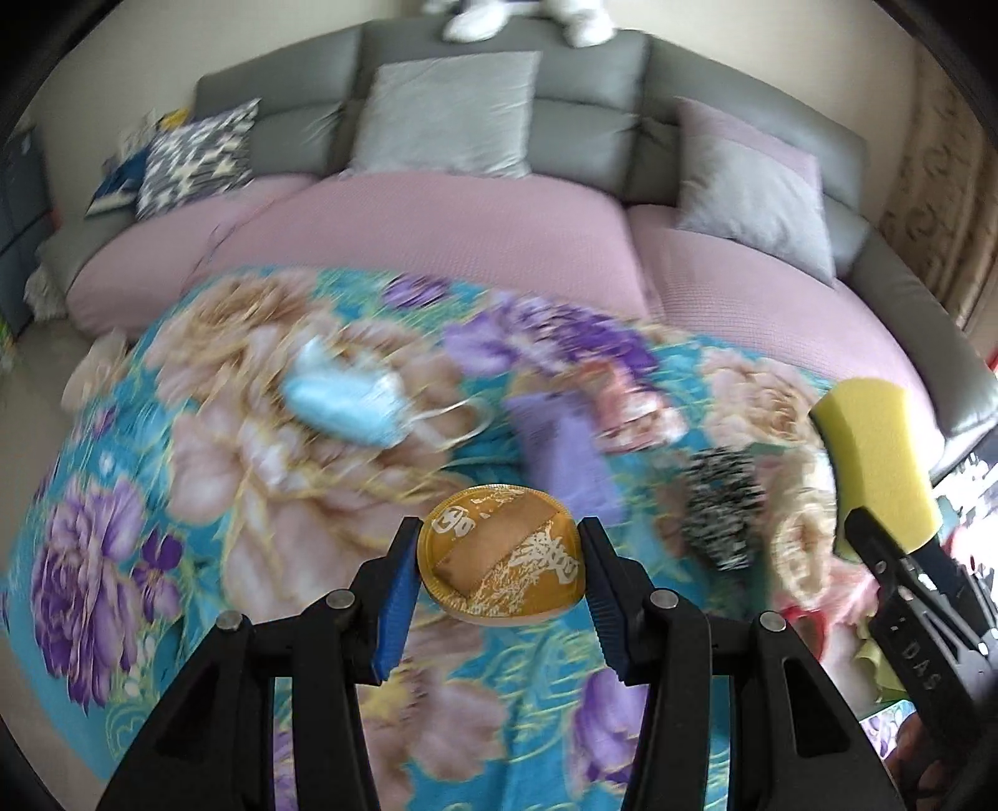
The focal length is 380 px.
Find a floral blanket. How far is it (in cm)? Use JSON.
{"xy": [185, 502], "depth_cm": 21.3}
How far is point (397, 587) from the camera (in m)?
0.082
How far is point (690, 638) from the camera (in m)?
0.060
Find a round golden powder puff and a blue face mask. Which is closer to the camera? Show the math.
Round golden powder puff: at (535, 581), depth: about 9.8 cm
Blue face mask: at (358, 403), depth: about 24.7 cm
Comparison: 9.8 < 24.7
Answer: round golden powder puff
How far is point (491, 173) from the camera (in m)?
0.639
